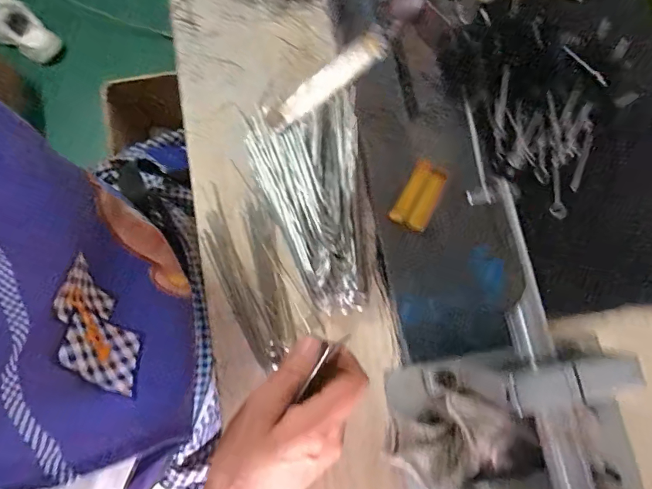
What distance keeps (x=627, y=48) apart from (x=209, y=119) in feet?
1.235

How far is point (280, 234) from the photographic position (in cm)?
39.3

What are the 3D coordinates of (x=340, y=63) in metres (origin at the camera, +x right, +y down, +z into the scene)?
(0.009, -0.117, 0.278)

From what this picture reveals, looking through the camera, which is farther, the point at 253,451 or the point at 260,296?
the point at 260,296

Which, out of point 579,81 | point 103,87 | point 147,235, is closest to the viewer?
point 147,235

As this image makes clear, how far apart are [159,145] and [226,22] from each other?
0.522ft

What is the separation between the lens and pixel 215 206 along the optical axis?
1.325 feet

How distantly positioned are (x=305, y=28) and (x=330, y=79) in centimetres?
19.3

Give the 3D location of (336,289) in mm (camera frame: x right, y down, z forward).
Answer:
(9, 37, 357)

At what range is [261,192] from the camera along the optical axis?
40.1 centimetres

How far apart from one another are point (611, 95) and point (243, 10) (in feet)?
1.167

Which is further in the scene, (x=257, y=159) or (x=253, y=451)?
(x=257, y=159)

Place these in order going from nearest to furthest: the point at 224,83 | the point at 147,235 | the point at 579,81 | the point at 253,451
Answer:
the point at 253,451
the point at 147,235
the point at 579,81
the point at 224,83

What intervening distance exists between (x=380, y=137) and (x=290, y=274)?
145mm

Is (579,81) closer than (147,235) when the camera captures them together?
No

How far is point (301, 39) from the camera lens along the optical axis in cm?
43.4

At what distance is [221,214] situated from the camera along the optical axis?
1.323 feet

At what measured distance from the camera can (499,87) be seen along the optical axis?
388 millimetres

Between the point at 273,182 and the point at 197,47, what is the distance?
0.170 meters

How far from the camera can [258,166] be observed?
1.332ft

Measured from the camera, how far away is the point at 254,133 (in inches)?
16.18

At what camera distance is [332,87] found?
28.5 cm

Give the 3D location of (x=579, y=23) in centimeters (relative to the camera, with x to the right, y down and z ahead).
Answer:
(22.9, -20.0, 39.0)
